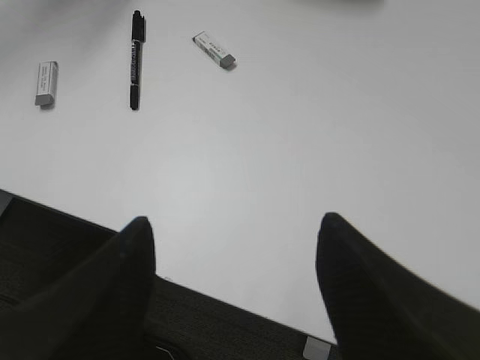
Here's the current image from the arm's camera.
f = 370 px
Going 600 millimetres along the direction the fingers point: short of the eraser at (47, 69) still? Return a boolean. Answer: false
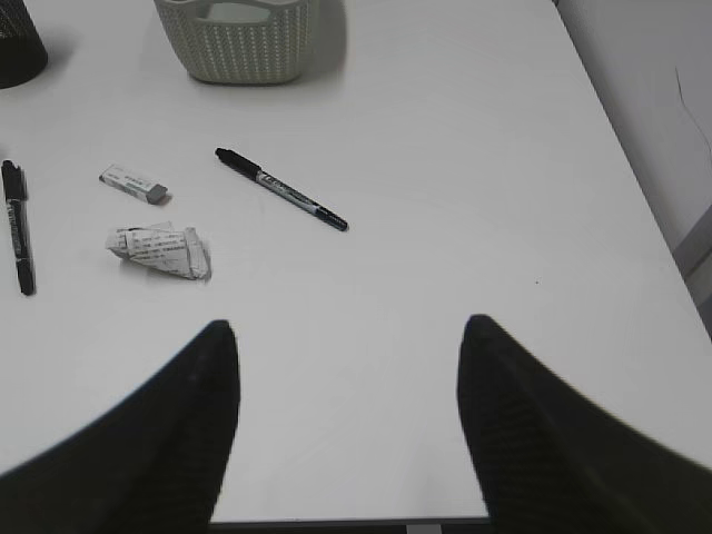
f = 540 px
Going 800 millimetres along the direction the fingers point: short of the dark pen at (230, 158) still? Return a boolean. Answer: false
